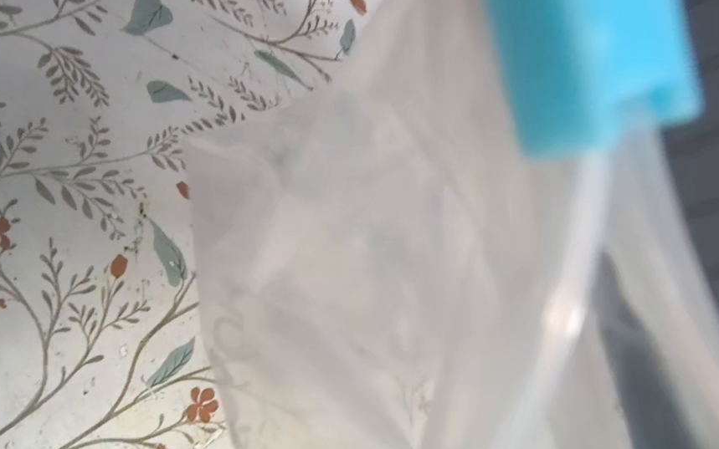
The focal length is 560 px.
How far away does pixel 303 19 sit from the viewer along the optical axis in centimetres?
37.3

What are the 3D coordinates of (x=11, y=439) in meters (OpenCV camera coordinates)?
(-0.126, 0.073, 0.197)

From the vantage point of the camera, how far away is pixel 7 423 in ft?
0.65

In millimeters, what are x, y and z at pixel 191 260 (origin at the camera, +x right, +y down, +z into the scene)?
(-80, 17, 268)

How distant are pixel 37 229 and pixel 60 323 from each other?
0.04m

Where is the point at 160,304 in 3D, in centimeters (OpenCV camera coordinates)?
(-9.0, 3.5, 25.1)

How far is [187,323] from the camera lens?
25.7cm

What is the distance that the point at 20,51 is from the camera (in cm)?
24.2

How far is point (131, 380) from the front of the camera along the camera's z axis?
233mm

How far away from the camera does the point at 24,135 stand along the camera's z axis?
0.23 metres

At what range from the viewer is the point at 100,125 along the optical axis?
0.840ft

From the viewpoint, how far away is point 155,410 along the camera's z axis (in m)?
0.23

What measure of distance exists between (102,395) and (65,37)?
0.493 ft

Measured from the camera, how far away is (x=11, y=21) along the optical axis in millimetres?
243
